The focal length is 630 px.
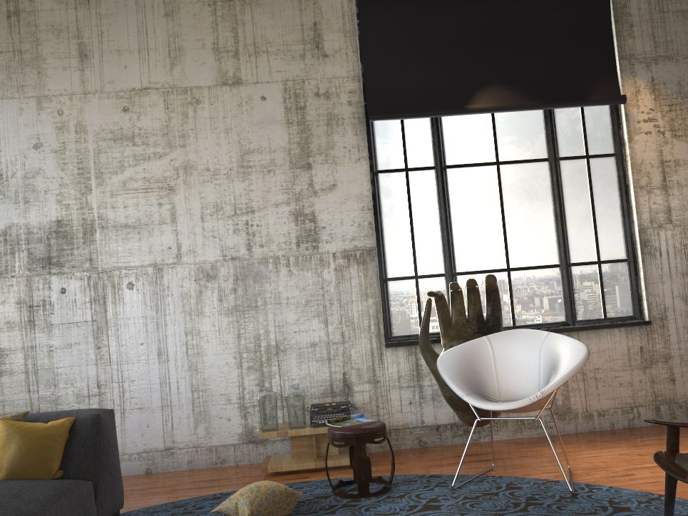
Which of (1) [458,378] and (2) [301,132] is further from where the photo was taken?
(2) [301,132]

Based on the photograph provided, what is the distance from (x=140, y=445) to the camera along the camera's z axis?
5.61 meters

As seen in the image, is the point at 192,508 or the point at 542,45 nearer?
the point at 192,508

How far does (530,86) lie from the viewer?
6109 mm

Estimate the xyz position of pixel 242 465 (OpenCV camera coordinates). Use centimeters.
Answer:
(-92, 186, 561)

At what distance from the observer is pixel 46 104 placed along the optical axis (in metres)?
5.91

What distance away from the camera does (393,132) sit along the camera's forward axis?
20.1 ft

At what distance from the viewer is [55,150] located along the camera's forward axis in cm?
587

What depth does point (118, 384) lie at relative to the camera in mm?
5657

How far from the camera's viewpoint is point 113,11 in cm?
604

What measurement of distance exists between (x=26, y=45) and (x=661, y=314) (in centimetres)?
645

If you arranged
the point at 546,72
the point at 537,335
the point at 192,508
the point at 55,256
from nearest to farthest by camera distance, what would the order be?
the point at 192,508 < the point at 537,335 < the point at 55,256 < the point at 546,72

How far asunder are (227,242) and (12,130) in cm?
222

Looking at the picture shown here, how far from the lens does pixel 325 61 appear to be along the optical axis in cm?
607

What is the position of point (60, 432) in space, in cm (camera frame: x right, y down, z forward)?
(-143, 88, 315)

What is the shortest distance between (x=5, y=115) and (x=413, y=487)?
488 cm

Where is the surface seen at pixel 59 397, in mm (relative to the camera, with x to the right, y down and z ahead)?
(-2548, 1248, 5622)

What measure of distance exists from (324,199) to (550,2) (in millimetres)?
2910

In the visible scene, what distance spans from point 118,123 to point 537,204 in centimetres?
403

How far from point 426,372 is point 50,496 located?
3.64 metres

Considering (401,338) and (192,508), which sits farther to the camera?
(401,338)

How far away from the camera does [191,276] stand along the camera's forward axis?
19.0 ft

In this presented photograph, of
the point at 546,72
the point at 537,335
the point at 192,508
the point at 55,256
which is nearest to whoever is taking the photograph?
the point at 192,508
